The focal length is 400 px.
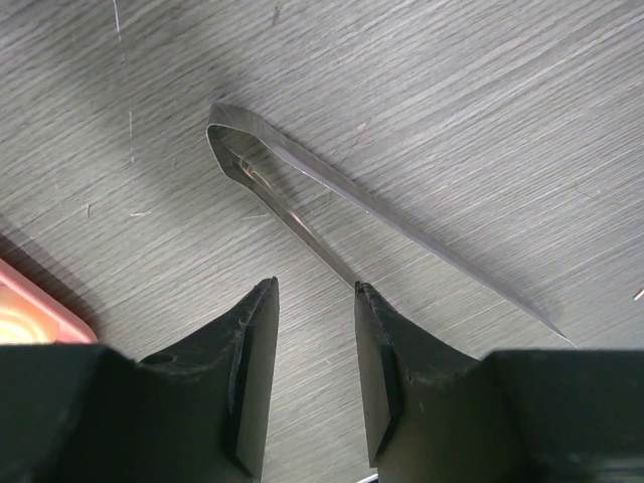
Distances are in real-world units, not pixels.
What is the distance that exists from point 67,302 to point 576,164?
0.256 meters

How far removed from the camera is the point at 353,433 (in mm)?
303

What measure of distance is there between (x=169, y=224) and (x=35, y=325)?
0.071 meters

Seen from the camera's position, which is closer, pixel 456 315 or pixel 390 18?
pixel 390 18

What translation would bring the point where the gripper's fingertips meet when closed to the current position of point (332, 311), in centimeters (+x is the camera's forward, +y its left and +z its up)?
(7.1, -0.8, -2.1)

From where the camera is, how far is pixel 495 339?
10.80 inches

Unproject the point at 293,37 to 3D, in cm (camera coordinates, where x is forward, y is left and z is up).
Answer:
(13.8, 1.1, 7.1)

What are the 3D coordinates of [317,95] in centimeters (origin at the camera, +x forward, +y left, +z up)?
(15.1, 0.2, 5.6)

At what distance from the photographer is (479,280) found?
233 millimetres

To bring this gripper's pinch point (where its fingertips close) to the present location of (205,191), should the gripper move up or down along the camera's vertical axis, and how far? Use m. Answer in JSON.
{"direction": "up", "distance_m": 0.038}

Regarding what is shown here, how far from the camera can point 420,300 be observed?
23.2 centimetres

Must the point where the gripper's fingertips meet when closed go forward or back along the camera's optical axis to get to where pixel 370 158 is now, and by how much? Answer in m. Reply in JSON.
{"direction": "forward", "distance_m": 0.022}

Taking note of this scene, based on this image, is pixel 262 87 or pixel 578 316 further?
pixel 578 316

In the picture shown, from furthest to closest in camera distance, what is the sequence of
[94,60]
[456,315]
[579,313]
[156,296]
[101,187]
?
[579,313] → [456,315] → [156,296] → [101,187] → [94,60]

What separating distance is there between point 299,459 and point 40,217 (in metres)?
0.255

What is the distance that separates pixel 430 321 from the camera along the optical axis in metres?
0.246

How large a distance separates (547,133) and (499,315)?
125mm

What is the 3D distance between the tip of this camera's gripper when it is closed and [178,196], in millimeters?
68

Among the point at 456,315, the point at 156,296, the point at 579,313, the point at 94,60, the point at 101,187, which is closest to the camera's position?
the point at 94,60

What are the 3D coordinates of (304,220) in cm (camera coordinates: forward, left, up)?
(18.2, 0.9, 0.9)

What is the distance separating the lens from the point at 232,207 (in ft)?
0.558

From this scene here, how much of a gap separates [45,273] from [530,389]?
19.2 centimetres

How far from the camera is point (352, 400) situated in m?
0.277

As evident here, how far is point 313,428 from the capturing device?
28.7 cm

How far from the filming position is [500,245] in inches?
8.70

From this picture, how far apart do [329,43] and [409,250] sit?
0.358 feet
